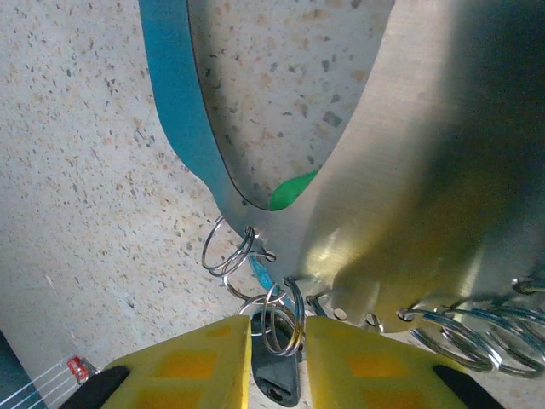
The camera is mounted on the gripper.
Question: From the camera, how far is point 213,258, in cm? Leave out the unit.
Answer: 13.2

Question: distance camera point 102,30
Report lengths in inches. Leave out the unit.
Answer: 4.7

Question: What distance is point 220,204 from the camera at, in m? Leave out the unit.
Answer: 0.115

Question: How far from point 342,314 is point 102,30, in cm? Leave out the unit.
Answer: 12.8

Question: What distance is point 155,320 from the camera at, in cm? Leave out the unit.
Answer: 18.4

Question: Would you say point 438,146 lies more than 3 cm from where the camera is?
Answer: Yes

